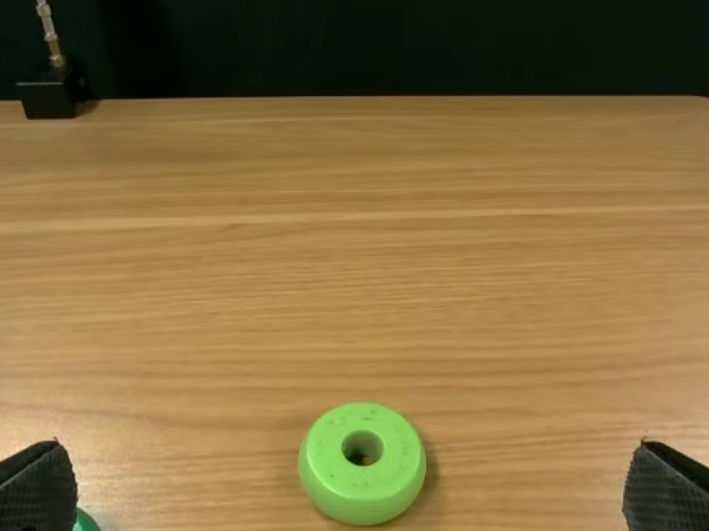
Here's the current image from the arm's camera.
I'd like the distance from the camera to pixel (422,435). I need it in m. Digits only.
0.270
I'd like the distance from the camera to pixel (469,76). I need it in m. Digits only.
0.737
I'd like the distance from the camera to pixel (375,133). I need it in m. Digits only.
0.535
